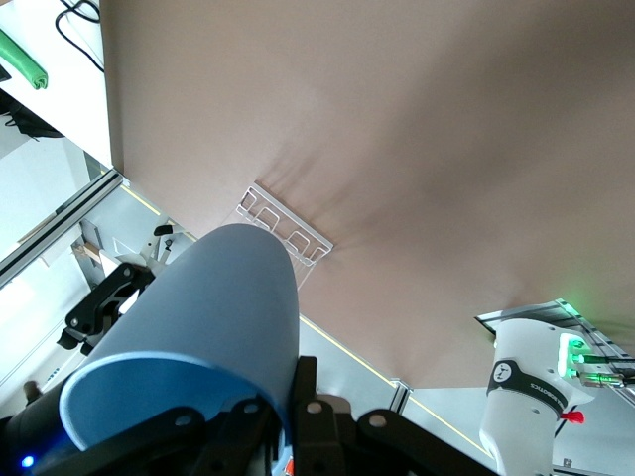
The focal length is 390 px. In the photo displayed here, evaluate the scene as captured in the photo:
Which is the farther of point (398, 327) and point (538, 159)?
point (398, 327)

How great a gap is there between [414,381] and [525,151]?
38.21 inches

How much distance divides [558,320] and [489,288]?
131 mm

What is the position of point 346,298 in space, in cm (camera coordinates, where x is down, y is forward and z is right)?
(16.4, 106.1, 7.4)

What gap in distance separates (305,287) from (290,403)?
1016 mm

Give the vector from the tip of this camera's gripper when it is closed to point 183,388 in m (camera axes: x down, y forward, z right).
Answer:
(0.008, 0.010, -0.052)

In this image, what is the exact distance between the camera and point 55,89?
99.9cm

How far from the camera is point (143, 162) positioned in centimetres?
105.5

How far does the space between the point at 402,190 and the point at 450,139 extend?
0.139m

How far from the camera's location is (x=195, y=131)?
0.822 metres

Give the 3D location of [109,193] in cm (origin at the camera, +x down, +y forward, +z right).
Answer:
(-14.1, 117.9, -65.0)

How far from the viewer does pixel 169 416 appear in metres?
0.110

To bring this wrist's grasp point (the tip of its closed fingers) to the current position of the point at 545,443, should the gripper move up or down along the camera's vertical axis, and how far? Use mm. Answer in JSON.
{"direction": "down", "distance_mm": 264}

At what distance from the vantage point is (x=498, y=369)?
2.318ft

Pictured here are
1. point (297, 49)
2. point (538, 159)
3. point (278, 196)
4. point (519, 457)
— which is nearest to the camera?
point (538, 159)

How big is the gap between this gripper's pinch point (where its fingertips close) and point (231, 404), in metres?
0.034

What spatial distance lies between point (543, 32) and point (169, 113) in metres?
0.703

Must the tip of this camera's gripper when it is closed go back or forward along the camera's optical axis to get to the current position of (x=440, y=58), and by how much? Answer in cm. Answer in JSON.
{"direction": "forward", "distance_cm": 29.5}

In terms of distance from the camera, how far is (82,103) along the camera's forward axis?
3.207 feet

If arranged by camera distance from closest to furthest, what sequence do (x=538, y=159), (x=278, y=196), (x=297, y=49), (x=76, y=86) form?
(x=538, y=159) → (x=297, y=49) → (x=278, y=196) → (x=76, y=86)

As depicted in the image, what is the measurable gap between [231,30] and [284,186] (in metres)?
0.318

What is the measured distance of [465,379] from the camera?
1071mm

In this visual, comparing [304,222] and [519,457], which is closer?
[519,457]

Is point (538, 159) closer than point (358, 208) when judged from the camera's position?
Yes

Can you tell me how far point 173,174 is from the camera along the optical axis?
1016mm

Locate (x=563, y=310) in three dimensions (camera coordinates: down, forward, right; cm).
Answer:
(12.6, 67.4, 43.0)

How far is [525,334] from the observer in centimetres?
71.3
